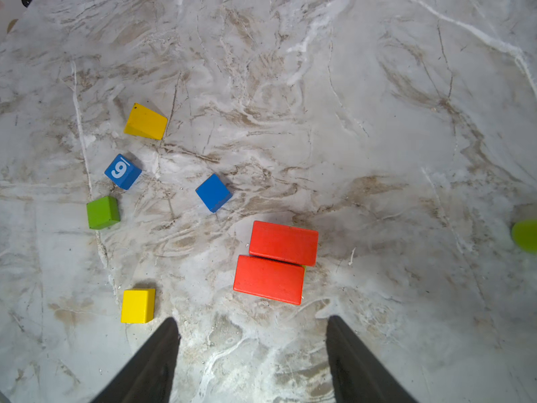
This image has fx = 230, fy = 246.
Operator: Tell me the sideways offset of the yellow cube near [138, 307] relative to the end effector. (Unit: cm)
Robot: To be in line with the yellow cube near [138, 307], the fingertips should slide 11.9 centimeters to the left.
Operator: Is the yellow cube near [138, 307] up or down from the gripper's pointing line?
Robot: In the gripper frame, pointing straight at the yellow cube near [138, 307] requires the gripper to move down.
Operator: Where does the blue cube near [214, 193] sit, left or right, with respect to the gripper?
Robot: To line up with the blue cube near [214, 193], the gripper must shift left.
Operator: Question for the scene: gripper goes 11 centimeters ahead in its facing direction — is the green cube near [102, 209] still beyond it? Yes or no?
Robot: yes
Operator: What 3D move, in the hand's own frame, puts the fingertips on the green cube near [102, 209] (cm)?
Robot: Measured from the fingertips in gripper coordinates, the green cube near [102, 209] lies 17.6 centimeters to the left, 4.3 centimeters down and 17.5 centimeters forward.
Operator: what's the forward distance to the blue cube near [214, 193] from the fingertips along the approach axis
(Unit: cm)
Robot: The axial distance from the jaws to the blue cube near [214, 193] is 16.8 centimeters.
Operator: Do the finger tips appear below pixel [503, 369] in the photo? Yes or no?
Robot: No.
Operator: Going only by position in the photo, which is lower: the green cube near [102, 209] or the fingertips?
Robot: In the photo, the fingertips appear lower than the green cube near [102, 209].
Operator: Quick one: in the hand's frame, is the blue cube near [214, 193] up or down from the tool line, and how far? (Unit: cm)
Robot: The TCP, moving up or down in the tool frame to center on the blue cube near [214, 193], needs to go 2.1 centimeters down.
